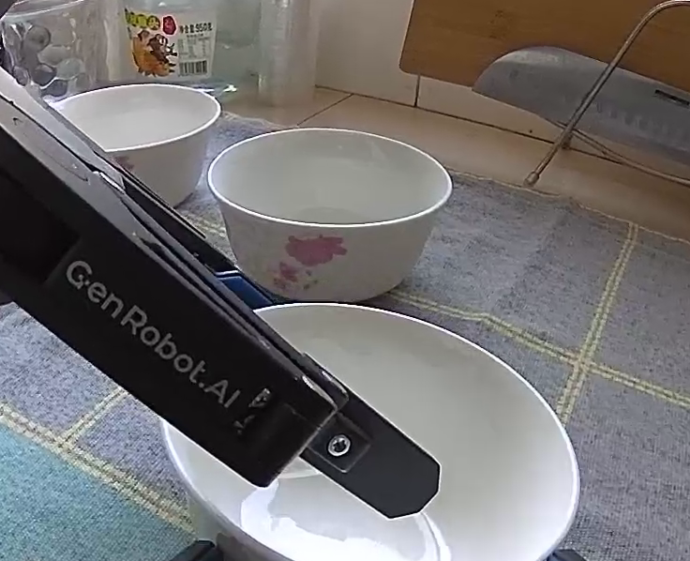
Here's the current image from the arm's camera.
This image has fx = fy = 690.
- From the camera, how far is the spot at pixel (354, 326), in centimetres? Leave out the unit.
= 20
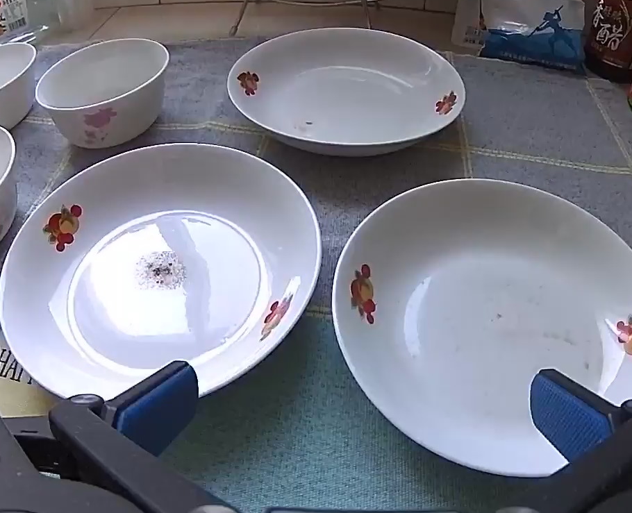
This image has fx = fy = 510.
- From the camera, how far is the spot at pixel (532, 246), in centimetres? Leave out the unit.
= 29
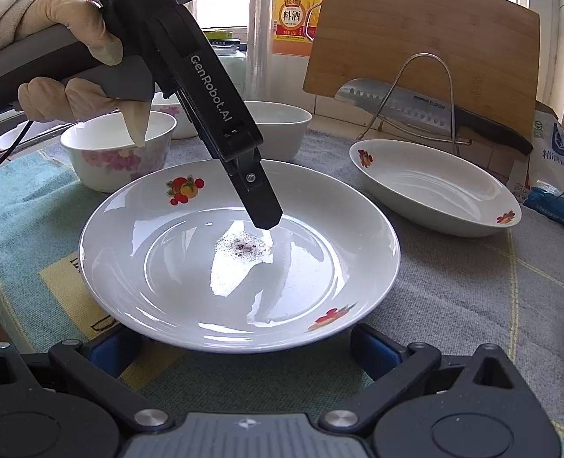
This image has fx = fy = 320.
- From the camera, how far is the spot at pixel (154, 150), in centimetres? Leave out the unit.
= 25
